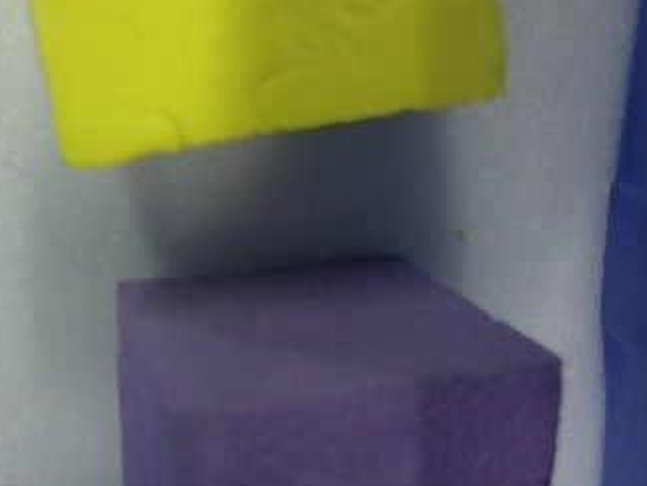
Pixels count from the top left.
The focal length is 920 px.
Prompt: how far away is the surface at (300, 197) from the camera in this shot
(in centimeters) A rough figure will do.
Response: Its depth is about 19 centimeters.

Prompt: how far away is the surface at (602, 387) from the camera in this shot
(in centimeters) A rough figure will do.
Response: Its depth is about 22 centimeters.

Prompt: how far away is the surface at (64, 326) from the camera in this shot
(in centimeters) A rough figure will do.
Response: Its depth is about 19 centimeters.

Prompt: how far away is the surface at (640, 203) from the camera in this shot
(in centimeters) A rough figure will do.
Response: Its depth is about 19 centimeters.

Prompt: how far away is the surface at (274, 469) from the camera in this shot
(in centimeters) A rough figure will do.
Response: Its depth is about 14 centimeters.

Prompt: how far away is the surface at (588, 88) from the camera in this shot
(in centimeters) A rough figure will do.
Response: Its depth is about 20 centimeters.

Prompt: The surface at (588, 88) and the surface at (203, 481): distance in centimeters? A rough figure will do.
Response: Looks like 12 centimeters.

